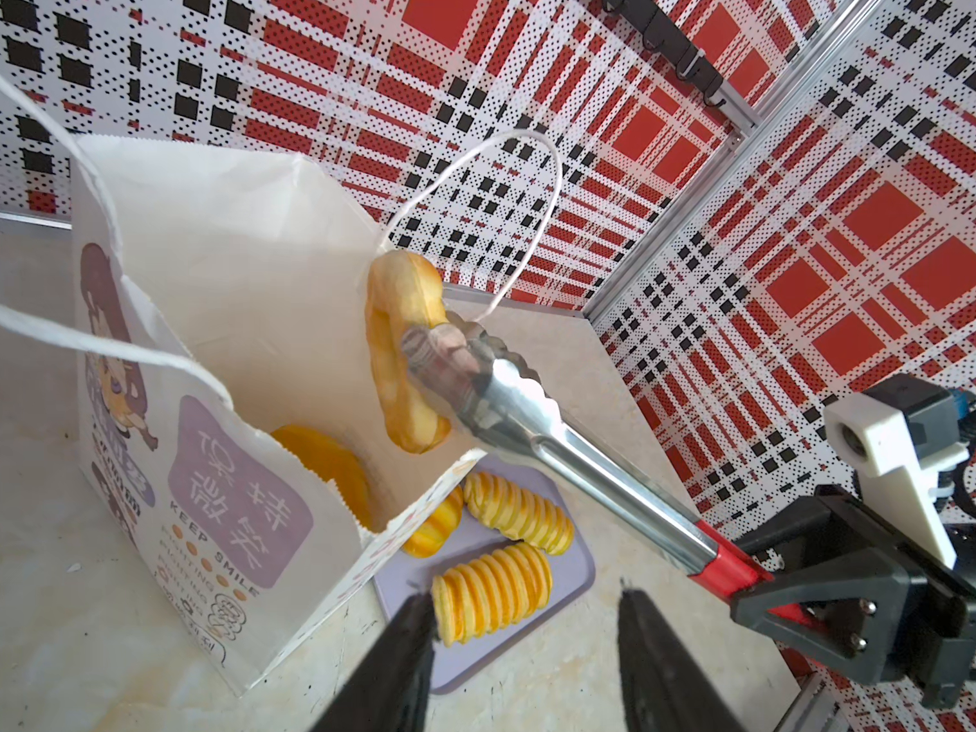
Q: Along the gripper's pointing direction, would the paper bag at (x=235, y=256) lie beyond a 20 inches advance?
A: No
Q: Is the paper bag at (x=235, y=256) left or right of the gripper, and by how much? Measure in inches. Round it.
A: Left by 8 inches
